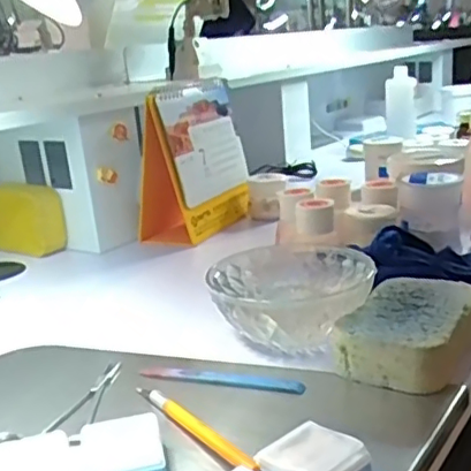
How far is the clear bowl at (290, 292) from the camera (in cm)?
49.9
